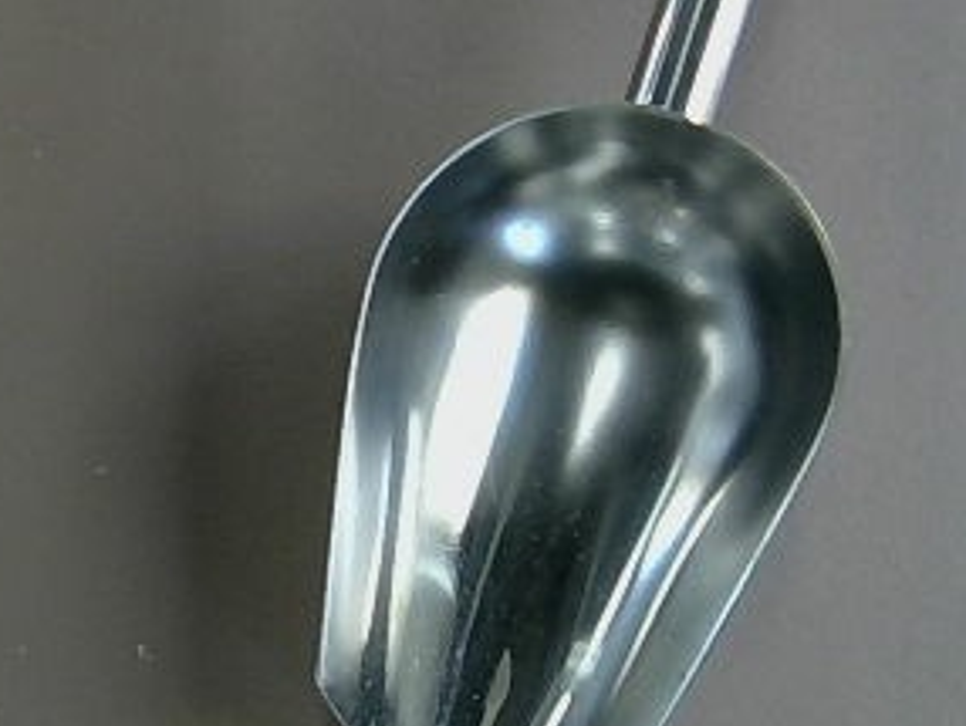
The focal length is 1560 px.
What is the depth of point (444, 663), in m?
0.334
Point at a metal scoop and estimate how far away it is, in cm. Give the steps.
Pixel: (592, 373)
Opposite edges: (415, 199), (832, 282)
Span in the image = sqrt((832 - 415)^2 + (282 - 199)^2) = 425 px
Physical span: about 8.6 cm
Depth = focal length * physical span / span in the image = 1560 * 8.6 / 425 = 31.6 cm
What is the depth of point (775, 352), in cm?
32.3
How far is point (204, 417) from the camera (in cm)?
36.1
